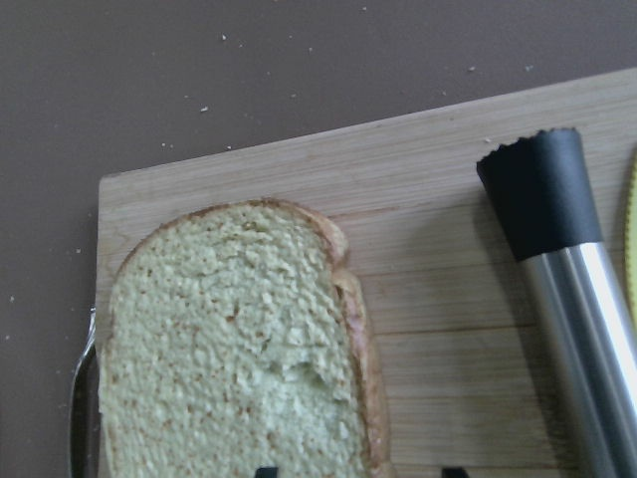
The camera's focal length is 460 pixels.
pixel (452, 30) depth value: 20 cm
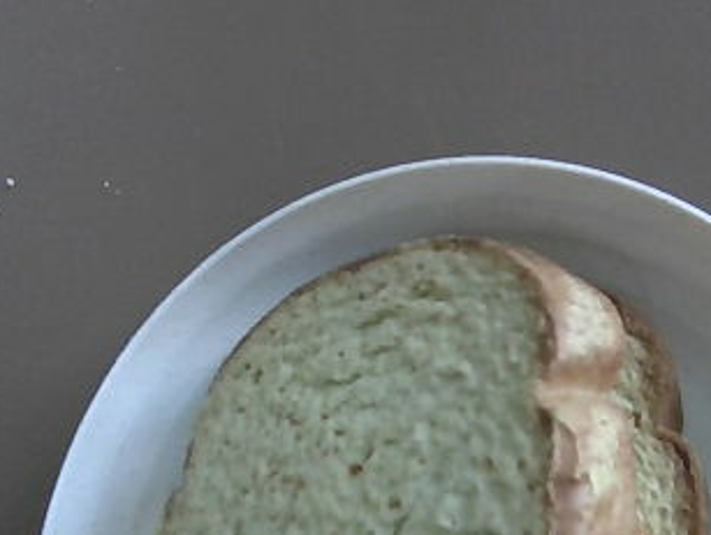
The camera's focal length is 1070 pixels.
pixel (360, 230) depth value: 25 cm
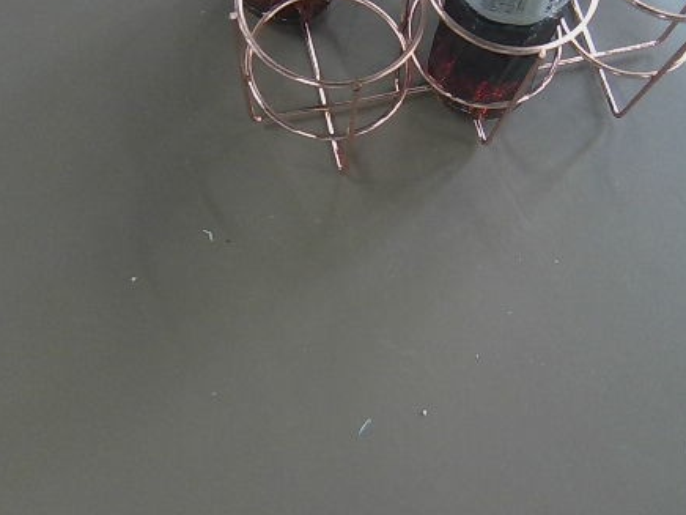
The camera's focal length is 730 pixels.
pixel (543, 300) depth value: 42 cm
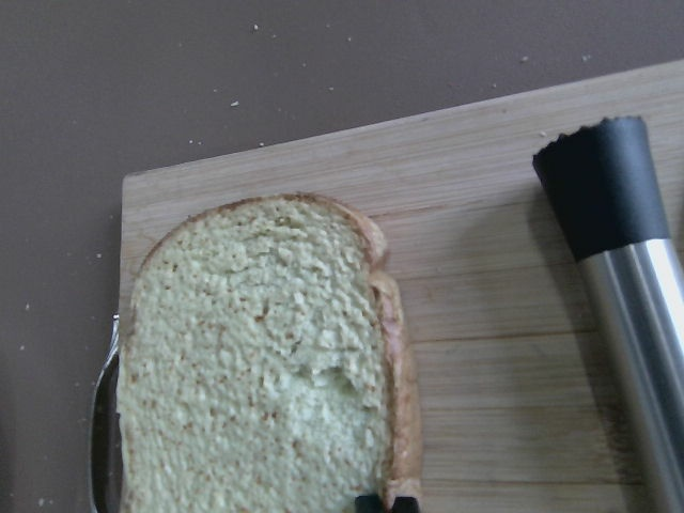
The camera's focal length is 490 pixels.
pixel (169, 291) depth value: 18 cm
